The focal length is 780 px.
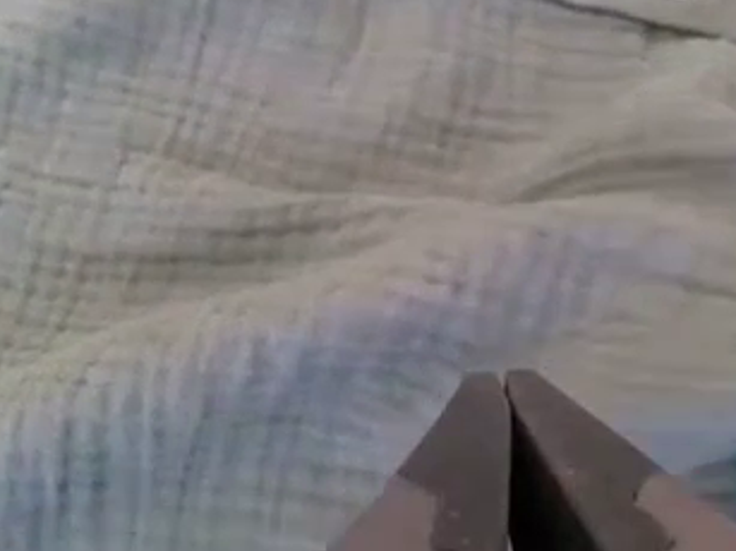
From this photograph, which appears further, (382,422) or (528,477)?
(382,422)

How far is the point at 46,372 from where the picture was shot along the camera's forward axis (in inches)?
6.13

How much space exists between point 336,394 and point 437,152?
0.06m

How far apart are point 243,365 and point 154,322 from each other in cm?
2.3

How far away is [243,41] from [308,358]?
3.33 inches

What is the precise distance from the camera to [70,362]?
0.512 ft

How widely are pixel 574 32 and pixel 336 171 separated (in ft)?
0.23

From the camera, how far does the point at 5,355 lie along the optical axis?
172 millimetres

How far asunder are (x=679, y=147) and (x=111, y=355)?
0.13 m

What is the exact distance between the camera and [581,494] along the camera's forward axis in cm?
6.9

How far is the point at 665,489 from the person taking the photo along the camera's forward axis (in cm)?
6.9

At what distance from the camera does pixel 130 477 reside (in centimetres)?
15.1

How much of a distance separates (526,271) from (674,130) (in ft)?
0.16

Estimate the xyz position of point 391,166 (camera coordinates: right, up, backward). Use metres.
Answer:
(0.006, 0.025, -0.179)

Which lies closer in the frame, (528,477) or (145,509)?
(528,477)

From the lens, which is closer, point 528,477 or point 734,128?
point 528,477

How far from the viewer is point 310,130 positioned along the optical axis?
0.18m

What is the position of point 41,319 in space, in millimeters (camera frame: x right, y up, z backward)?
(-71, -10, -173)

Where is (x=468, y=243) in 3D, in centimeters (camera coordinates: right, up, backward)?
(2.0, 0.6, -15.5)

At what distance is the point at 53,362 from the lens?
0.16 meters

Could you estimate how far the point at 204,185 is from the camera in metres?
0.18
